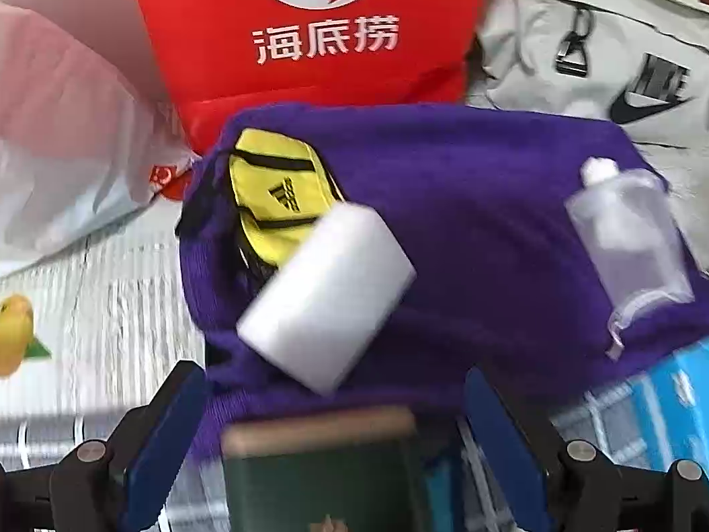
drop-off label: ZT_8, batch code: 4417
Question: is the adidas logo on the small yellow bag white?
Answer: No, the adidas logo on the yellow bag is black.

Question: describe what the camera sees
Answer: A gripper's two fingers reach over a cluttered surface with a purple cloth holding a small bag, a white block and a clear plastic container or pouch, with larger bags behind it.

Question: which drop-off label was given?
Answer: ZT_8

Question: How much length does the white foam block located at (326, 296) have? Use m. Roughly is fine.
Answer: 0.08m.

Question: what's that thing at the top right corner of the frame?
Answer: It's a light-colored bag with a black Nike swoosh and a black buckle.

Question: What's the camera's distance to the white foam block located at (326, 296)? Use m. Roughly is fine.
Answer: 0.18m.

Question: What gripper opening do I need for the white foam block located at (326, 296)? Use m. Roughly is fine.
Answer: 0.05m.

